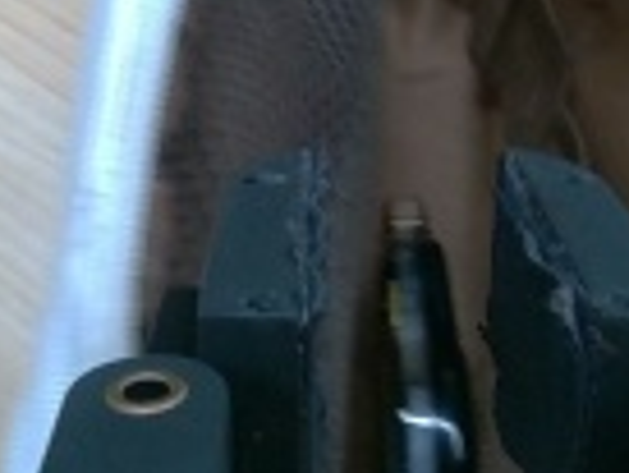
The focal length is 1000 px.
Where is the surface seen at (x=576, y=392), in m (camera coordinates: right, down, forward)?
(0.020, 0.012, 0.077)

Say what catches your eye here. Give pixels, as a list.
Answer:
- metallic glint [415, 383]

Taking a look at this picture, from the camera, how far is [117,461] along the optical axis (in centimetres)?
6.4

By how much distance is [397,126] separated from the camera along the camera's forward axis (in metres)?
0.259

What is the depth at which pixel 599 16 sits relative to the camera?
0.183 metres

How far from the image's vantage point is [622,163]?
167 mm

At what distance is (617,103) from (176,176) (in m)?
0.089

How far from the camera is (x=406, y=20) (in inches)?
10.80

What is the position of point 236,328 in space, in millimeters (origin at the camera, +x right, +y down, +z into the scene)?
(-6, 7, 76)

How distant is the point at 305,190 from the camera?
9.5cm

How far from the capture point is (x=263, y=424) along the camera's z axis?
7.8cm

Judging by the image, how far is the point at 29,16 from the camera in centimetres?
28.9
